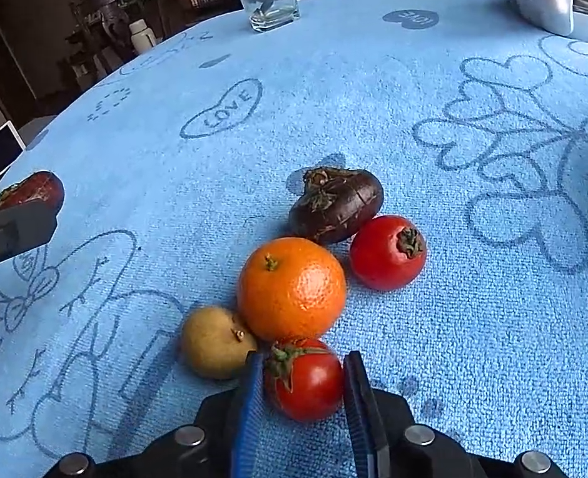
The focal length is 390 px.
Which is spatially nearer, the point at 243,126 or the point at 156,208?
the point at 156,208

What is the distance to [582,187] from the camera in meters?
0.153

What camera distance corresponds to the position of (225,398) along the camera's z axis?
0.311 feet

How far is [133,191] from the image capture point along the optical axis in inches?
9.70

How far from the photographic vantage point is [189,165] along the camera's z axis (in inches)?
9.73

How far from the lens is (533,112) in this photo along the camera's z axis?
200mm

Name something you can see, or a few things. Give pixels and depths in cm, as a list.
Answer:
- small red fruit (308, 383): 10.6 cm
- tan fruit (214, 342): 12.8 cm

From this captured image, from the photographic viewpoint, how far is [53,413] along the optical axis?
0.139 metres

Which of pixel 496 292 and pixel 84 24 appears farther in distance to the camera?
pixel 84 24

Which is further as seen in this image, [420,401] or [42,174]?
[42,174]

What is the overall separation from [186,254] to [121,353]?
0.195 ft

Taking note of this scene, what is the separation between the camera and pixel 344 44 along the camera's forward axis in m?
0.325

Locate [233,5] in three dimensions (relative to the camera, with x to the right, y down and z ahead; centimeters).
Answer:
(-37.8, -144.8, 204.7)

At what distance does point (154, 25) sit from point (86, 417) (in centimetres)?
243.4

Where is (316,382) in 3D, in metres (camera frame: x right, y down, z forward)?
(0.007, 0.042, 0.106)

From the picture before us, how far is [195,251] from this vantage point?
19.0 centimetres

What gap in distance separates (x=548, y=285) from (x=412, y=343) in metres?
0.061

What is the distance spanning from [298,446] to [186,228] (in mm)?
132
